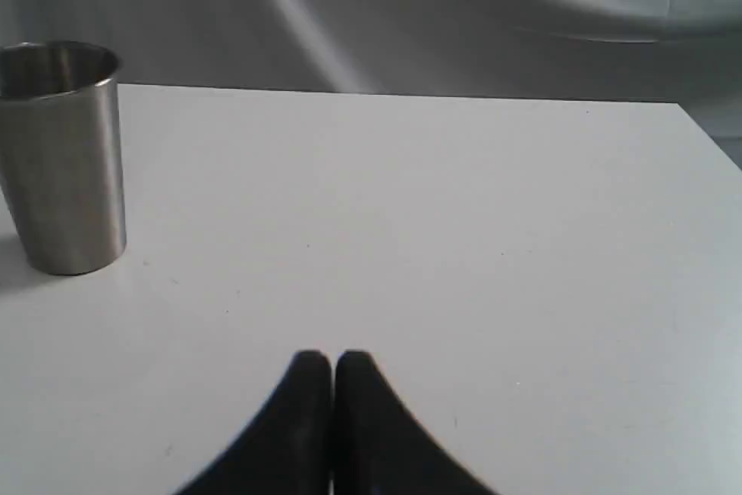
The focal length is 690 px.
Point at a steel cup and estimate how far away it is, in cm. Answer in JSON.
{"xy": [48, 155], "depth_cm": 38.0}
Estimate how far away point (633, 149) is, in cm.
61.9
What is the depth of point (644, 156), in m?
0.607
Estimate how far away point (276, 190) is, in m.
0.537
